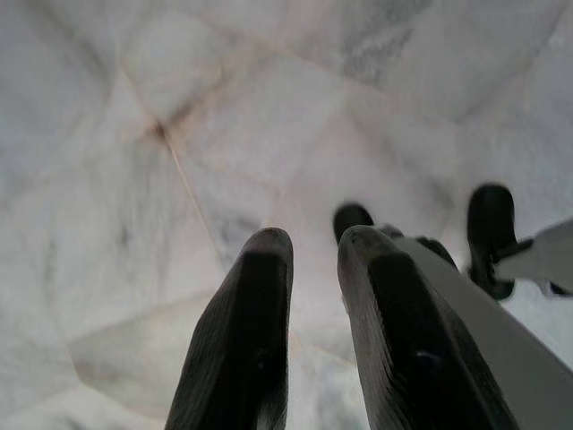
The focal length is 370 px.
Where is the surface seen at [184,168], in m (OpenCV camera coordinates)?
(-0.204, -0.086, 0.696)

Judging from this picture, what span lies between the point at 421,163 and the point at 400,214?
0.097 metres

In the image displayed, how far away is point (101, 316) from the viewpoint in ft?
2.443

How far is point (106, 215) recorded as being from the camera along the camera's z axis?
2.381 ft

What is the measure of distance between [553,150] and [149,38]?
0.763 m

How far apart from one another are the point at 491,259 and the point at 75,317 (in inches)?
31.22

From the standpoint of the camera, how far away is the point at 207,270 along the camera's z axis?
703 millimetres

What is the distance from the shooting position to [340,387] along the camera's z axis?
2.241ft

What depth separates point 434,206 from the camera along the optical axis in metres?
0.646

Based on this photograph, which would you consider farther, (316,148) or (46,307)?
(46,307)

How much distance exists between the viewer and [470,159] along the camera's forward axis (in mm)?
635

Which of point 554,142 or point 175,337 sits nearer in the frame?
point 554,142

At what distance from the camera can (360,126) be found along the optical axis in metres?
0.653

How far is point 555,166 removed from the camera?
0.621m

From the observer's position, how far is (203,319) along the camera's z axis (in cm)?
9.1

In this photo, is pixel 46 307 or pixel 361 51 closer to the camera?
pixel 361 51

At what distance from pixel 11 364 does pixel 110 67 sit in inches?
26.66

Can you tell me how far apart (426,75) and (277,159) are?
11.86 inches

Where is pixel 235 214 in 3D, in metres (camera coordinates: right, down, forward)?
(-0.104, 0.001, 0.688)

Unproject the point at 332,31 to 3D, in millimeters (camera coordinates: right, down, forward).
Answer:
(75, -327, 652)

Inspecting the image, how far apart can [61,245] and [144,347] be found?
0.891 feet
